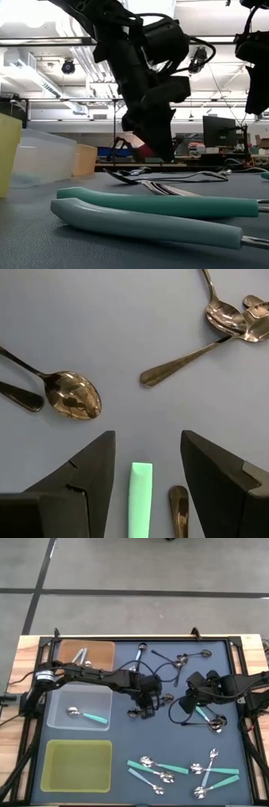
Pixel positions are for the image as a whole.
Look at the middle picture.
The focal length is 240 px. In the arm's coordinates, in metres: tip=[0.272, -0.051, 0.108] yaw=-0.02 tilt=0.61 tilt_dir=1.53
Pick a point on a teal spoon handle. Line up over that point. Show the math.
Teal spoon handle: at (141, 492)
Spot straight below the gripper: (141, 455)
Error right in the image ≈ 0.000 m
Error up in the image ≈ -0.032 m
Image right, in the arm's axes = (cos(yaw), sin(yaw)) = (cos(-0.02), sin(-0.02)) = (1.000, -0.020)
Image up, in the arm's axes = (-sin(yaw), cos(yaw)) = (0.020, 1.000)
Move = error right × image right + error up × image up = 0.000 × (1.000, -0.020) + (-0.032) × (0.020, 1.000) = (-0.001, -0.032) m
Goal = tip + move = (0.272, -0.051) + (-0.001, -0.032) = (0.271, -0.083) m
Length of the move = √((-0.001)² + (-0.032)²) = 0.032 m
Lined up already (within 0.02 m)? 0.032 ≥ 0.02, so no
